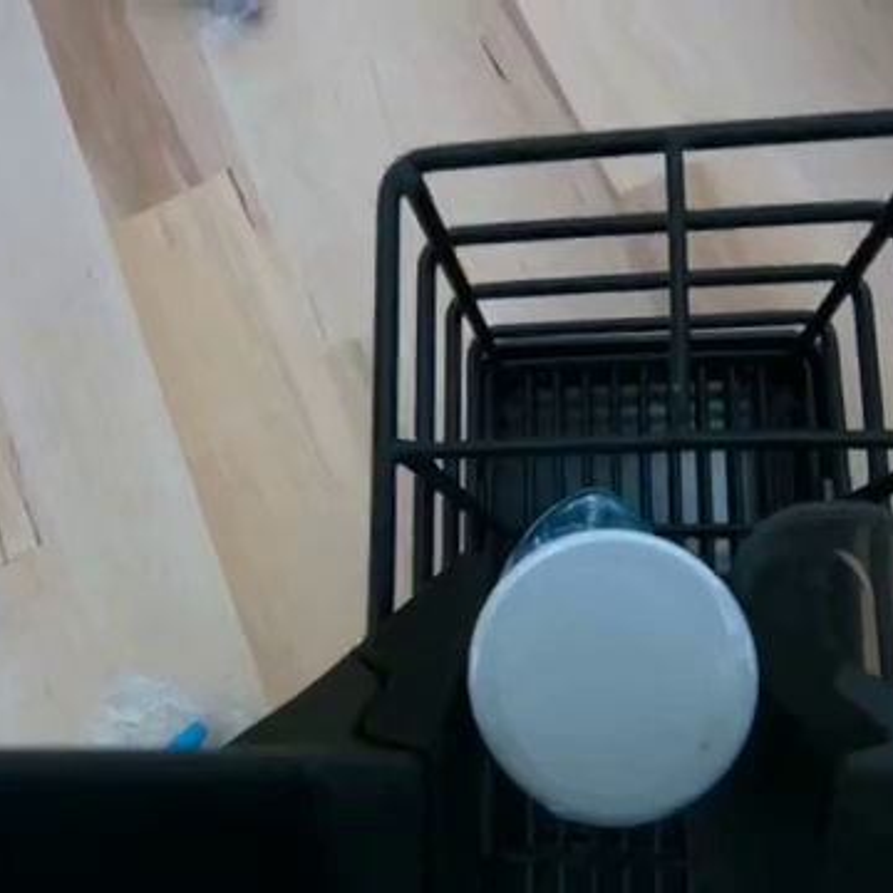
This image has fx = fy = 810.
Ignore everything else; how wide is the white cap?

approximately 23 millimetres

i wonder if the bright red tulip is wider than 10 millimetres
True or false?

not in this picture

